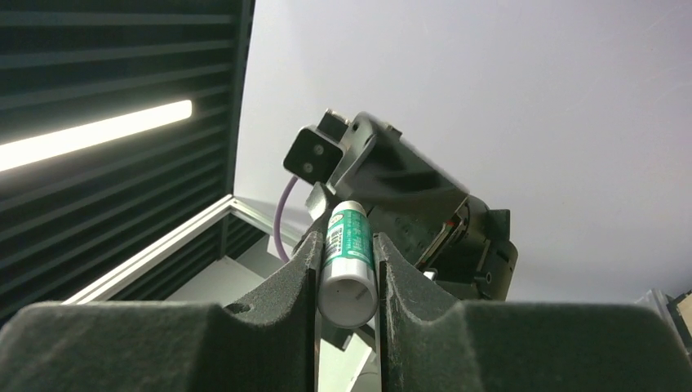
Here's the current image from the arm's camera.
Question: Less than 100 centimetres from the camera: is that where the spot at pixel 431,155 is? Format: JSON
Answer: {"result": true}

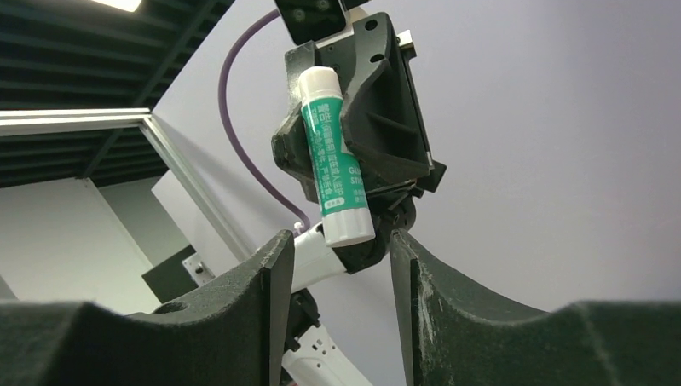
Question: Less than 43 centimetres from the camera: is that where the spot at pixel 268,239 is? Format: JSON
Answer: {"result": false}

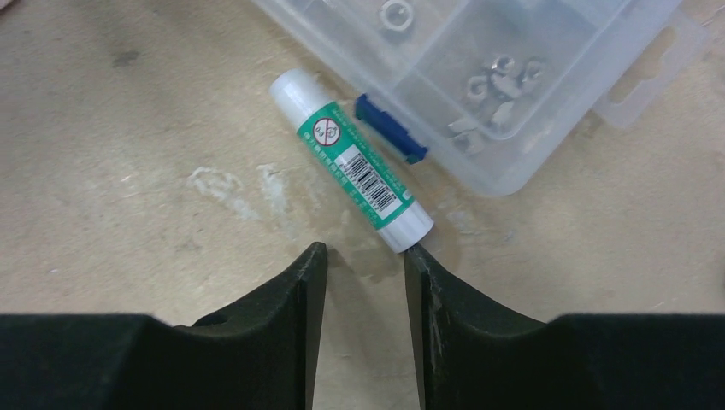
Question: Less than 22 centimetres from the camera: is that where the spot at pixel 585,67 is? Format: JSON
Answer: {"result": true}

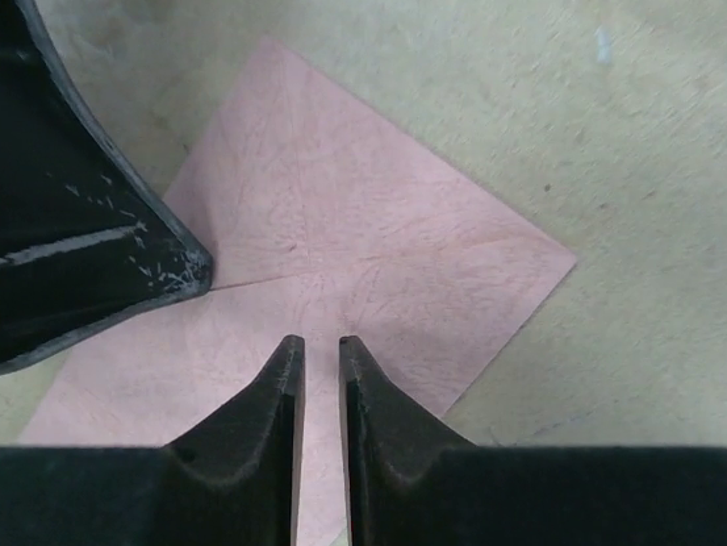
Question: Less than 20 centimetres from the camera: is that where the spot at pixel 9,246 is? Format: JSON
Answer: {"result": true}

